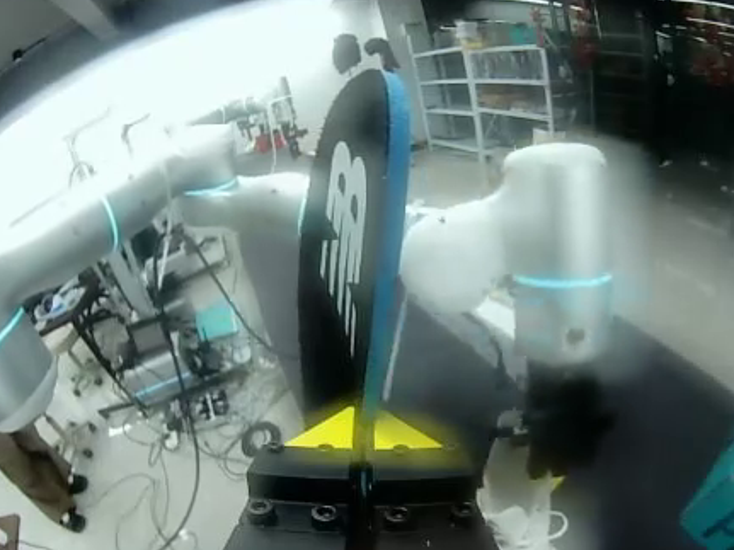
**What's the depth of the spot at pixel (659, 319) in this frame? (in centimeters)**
Close to 153.3cm.

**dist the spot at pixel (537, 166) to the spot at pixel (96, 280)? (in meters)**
About 2.261m, straight-line.

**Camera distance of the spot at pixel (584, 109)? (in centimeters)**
Approximately 293.9cm.

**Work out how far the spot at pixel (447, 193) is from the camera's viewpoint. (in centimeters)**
358.8cm, roughly.

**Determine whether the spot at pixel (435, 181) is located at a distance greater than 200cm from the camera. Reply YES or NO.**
YES.

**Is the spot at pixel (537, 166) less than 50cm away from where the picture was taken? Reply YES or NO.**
YES.

